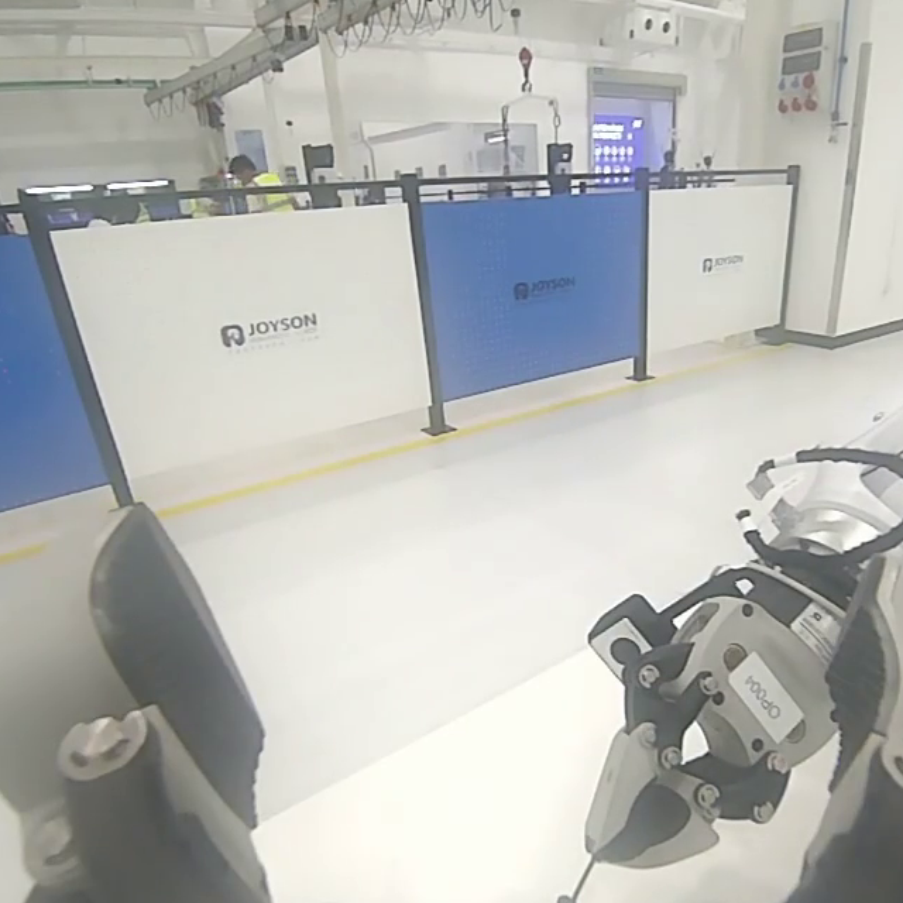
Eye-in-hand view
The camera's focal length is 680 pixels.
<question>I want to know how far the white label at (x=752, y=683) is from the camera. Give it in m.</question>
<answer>0.280 meters</answer>
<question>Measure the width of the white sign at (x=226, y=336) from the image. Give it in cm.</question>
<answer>94.4 centimeters</answer>
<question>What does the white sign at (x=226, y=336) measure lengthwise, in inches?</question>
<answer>54.6 inches</answer>
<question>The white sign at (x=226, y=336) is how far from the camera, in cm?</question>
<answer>277.4 centimeters</answer>
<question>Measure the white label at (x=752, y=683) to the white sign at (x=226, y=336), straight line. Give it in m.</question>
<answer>2.977 meters</answer>
